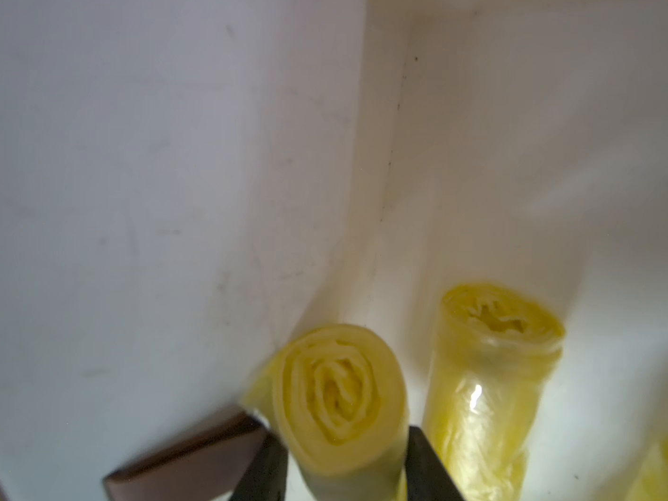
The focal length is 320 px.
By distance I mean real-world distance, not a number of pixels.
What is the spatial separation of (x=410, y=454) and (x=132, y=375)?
0.222 feet

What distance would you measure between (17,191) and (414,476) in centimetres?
9.1

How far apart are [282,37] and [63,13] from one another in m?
0.033

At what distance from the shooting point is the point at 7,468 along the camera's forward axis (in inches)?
2.28

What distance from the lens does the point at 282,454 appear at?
0.272 feet

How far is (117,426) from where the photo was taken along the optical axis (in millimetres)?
67

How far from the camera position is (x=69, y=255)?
5.3cm

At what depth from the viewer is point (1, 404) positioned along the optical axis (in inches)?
2.13

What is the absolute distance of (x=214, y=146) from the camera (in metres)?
0.059

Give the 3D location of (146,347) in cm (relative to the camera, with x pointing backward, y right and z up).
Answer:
(-6.5, -3.8, -1.9)

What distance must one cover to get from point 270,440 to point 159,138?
7.3 centimetres

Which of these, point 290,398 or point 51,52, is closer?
point 51,52

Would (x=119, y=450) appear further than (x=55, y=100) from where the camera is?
Yes

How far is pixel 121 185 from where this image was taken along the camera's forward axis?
2.11 inches

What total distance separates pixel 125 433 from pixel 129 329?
2.4 cm

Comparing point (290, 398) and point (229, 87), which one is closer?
point (229, 87)

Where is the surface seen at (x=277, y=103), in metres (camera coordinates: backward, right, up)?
(-0.065, -0.011, 0.027)

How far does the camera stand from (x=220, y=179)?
6.1 centimetres

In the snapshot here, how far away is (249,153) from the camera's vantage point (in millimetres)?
63

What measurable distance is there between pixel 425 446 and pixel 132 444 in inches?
2.75

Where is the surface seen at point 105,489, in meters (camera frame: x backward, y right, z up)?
(-0.070, -0.050, -0.049)
